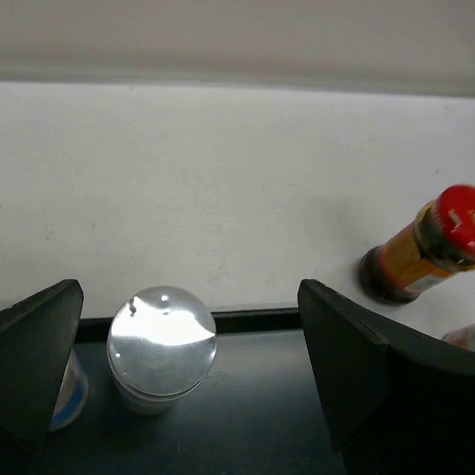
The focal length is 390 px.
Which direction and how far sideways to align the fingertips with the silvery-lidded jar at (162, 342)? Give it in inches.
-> Left by 0.6 inches.
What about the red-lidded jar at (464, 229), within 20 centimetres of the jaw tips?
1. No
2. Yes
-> 1
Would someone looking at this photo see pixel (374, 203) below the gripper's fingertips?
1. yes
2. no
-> 2
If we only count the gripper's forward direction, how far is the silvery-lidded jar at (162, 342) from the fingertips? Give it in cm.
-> 0.7 centimetres.
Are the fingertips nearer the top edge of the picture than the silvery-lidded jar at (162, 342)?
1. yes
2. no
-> 1
